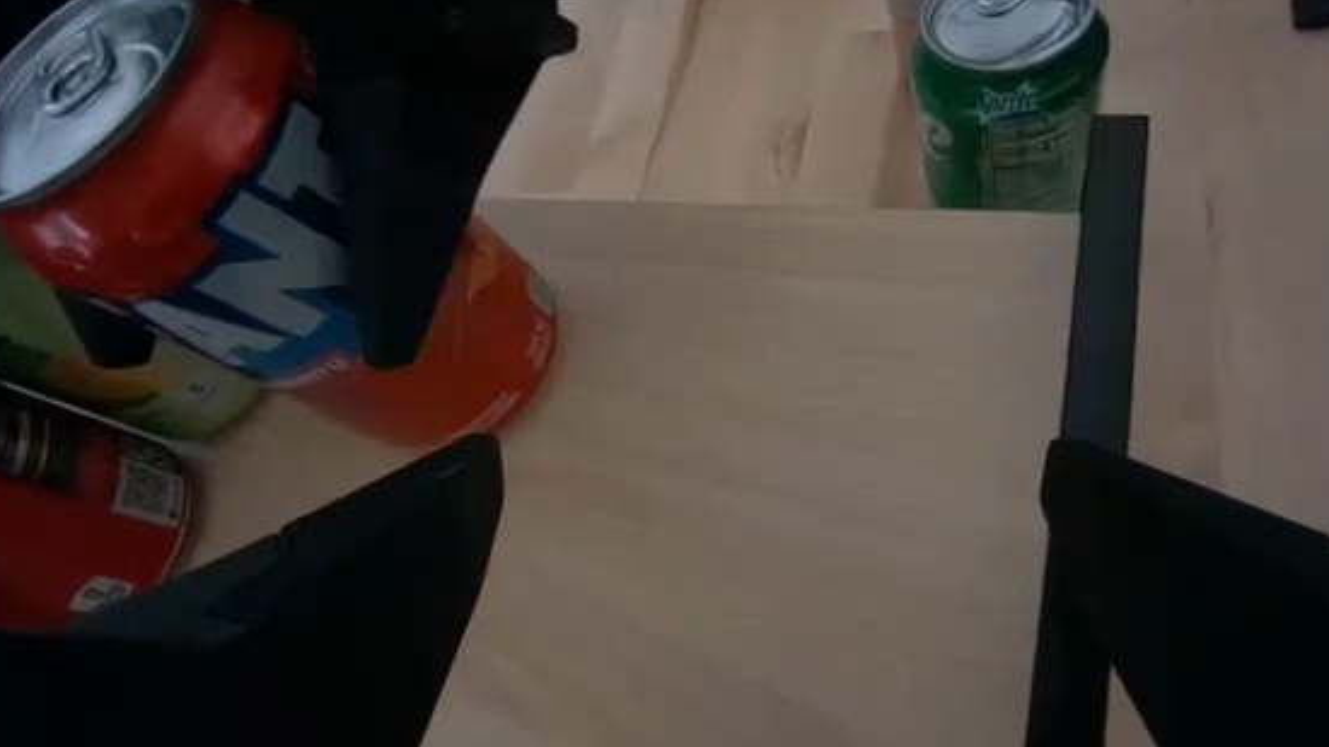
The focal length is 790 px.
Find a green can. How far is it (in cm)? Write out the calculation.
Location: (1011, 54)
Edges: (913, 77), (1099, 84)
Size in the image = √((1099 - 913)² + (84 - 77)²) = 186 px
Physical size ≈ 6.0 cm
Depth = focal length · physical size / size in the image = 790 · 6.0 / 186 = 25.5 cm
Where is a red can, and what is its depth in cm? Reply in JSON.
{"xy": [148, 165], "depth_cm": 13.0}
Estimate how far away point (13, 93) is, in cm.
14.2
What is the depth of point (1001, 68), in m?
0.248
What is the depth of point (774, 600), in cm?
17.4
